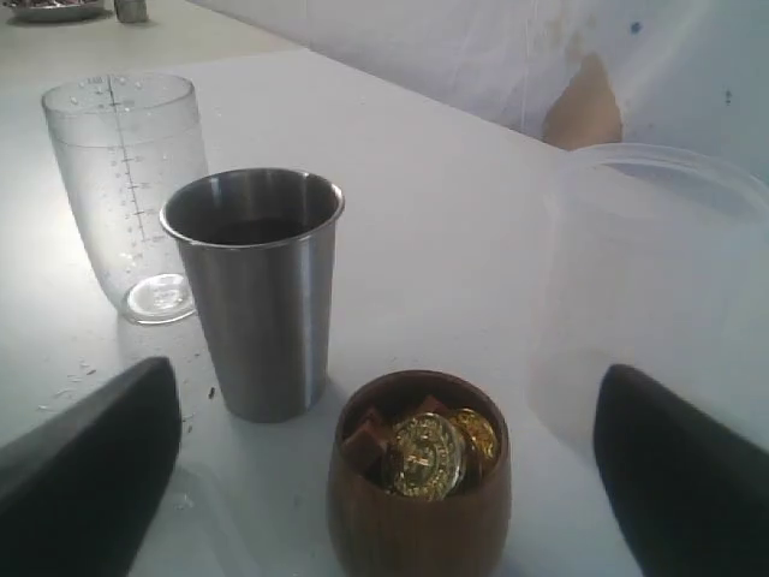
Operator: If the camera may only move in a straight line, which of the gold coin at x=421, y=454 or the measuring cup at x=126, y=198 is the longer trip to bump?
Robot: The measuring cup
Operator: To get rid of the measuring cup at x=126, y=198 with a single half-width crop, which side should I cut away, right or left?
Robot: Left
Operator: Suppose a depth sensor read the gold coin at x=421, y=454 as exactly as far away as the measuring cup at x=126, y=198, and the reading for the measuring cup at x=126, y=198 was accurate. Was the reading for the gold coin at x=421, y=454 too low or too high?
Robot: Too high
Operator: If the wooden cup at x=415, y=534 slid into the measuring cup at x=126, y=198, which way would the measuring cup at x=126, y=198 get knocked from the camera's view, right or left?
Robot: Left
